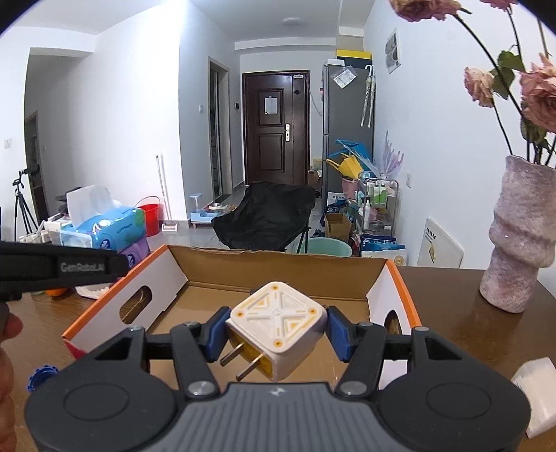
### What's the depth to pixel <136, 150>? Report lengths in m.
Around 2.394 m.

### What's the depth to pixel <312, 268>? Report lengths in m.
Around 0.346 m.

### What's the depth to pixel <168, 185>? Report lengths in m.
Around 2.539 m.

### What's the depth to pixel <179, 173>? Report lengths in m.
Around 2.476 m.

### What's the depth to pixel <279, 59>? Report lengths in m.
Around 3.548 m.

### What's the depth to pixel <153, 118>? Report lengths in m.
Around 2.229 m.

